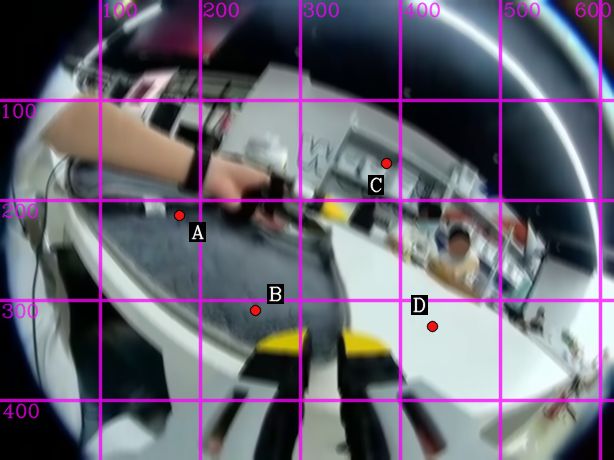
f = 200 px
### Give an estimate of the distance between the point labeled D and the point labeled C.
277.7 cm.

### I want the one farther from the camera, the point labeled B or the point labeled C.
The point labeled C.

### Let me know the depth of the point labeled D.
25.8 cm.

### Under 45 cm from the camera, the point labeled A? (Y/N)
Y.

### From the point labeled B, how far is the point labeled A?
17.8 cm.

